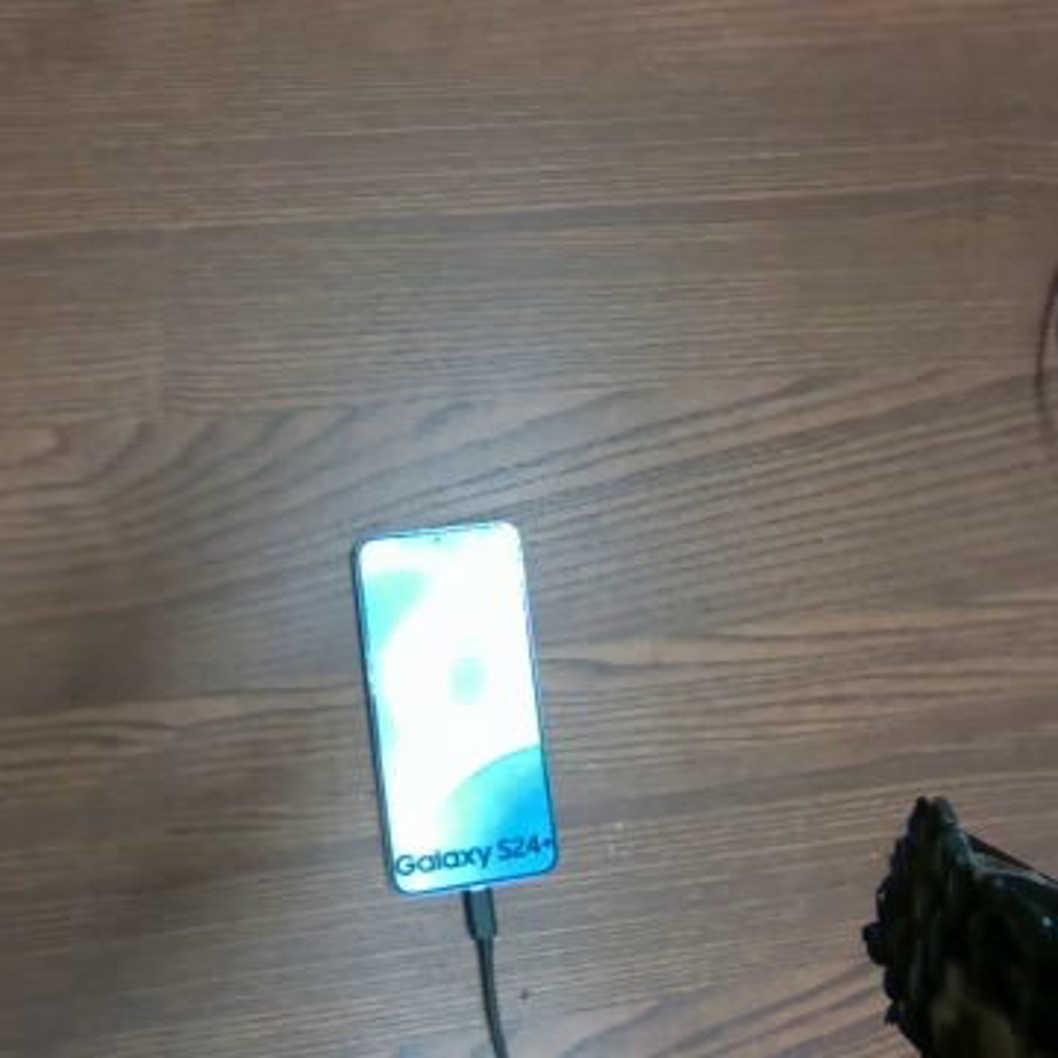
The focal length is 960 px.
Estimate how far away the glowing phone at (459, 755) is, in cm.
42.2
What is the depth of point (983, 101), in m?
0.52
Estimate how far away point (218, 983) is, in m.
0.41
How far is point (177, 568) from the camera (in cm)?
42.1
